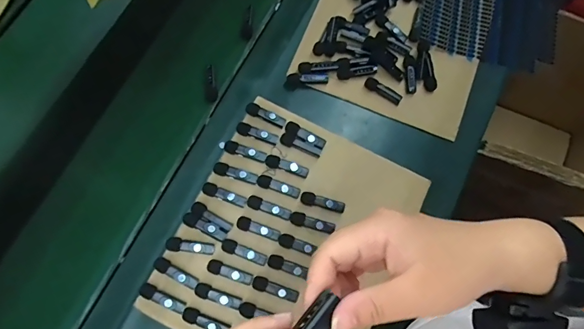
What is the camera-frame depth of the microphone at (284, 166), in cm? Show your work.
Edge pixels: (265, 159), (308, 172)
True size parallel to the image plane ≈ 6.7 cm
Size in pixels = √((308 - 265)² + (172 - 159)²) = 45 px
Focal length ≈ 400 px
Distance from the camera = focal length × true size / size in pixels = 400 × 6.7 / 45 = 59.6 cm
